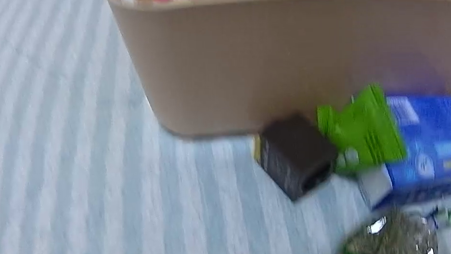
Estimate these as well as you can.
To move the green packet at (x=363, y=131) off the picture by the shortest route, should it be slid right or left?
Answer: right
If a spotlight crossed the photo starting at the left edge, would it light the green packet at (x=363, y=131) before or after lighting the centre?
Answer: after
